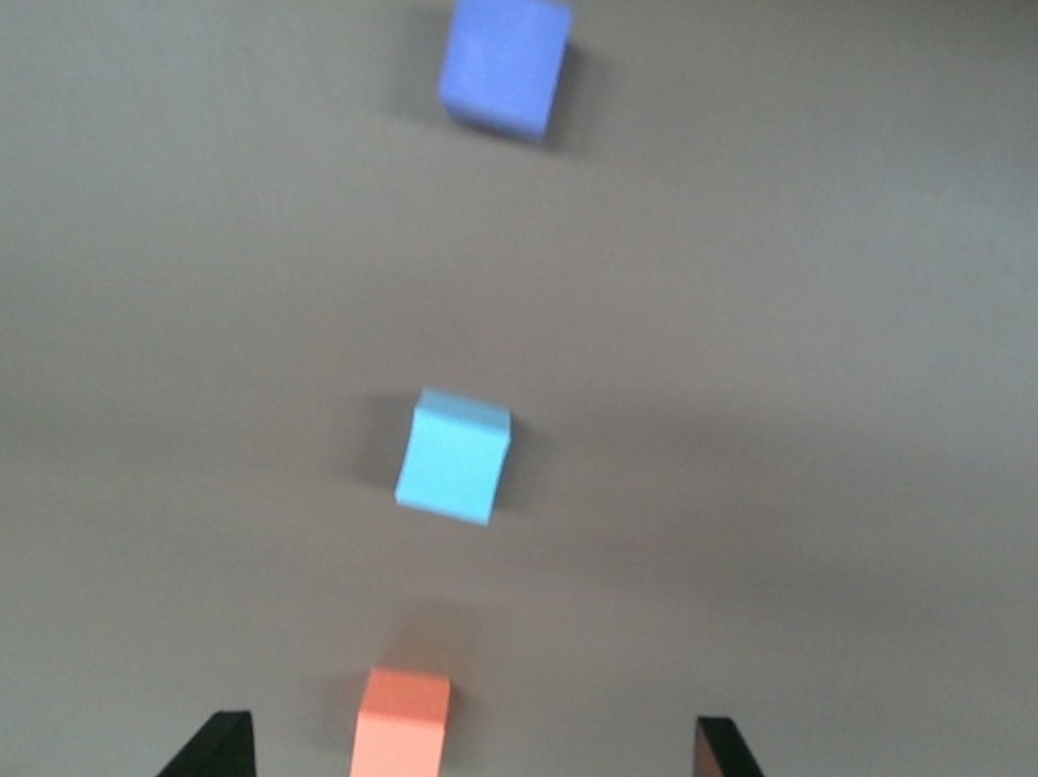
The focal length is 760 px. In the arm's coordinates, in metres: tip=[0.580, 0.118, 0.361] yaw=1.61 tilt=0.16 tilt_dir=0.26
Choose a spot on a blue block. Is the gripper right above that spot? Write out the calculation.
Blue block: at (453, 459)
Spot straight below the gripper: (490, 409)
Offset right in the image ≈ -0.023 m
Offset up in the image ≈ -0.023 m
Image right, in the arm's axes = (cos(yaw), sin(yaw)) = (cos(1.61), sin(1.61)) = (-0.039, 0.999)
Image up, in the arm's axes = (-sin(yaw), cos(yaw)) = (-0.999, -0.039)
Move = offset right × image right + offset up × image up = -0.023 × (-0.039, 0.999) + (-0.023) × (-0.999, -0.039) = (0.024, -0.022) m
New position = tip + move = (0.580, 0.118) + (0.024, -0.022) = (0.604, 0.096) m
Length of the move = √(0.024² + (-0.022)²) = 0.033 m
Lined up (within 0.02 m)? 0.033 ≥ 0.02, so no
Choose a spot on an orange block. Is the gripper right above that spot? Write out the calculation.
Orange block: at (401, 733)
Spot straight below the gripper: (490, 409)
Offset right in the image ≈ -0.067 m
Offset up in the image ≈ -0.222 m
Image right, in the arm's axes = (cos(yaw), sin(yaw)) = (cos(1.61), sin(1.61)) = (-0.039, 0.999)
Image up, in the arm's axes = (-sin(yaw), cos(yaw)) = (-0.999, -0.039)
Move = offset right × image right + offset up × image up = -0.067 × (-0.039, 0.999) + (-0.222) × (-0.999, -0.039) = (0.224, -0.058) m
New position = tip + move = (0.580, 0.118) + (0.224, -0.058) = (0.804, 0.060) m
Length of the move = √(0.224² + (-0.058)²) = 0.231 m
Lined up (within 0.02 m)? 0.231 ≥ 0.02, so no
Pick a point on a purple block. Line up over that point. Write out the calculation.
Purple block: at (504, 57)
Spot straight below the gripper: (490, 409)
Offset right in the image ≈ 0.013 m
Offset up in the image ≈ 0.201 m
Image right, in the arm's axes = (cos(yaw), sin(yaw)) = (cos(1.61), sin(1.61)) = (-0.039, 0.999)
Image up, in the arm's axes = (-sin(yaw), cos(yaw)) = (-0.999, -0.039)
Move = offset right × image right + offset up × image up = 0.013 × (-0.039, 0.999) + 0.201 × (-0.999, -0.039) = (-0.201, 0.005) m
New position = tip + move = (0.580, 0.118) + (-0.201, 0.005) = (0.379, 0.123) m
Length of the move = √((-0.201)² + 0.005²) = 0.201 m
Lined up to begin with (within 0.02 m)? 0.201 ≥ 0.02, so no
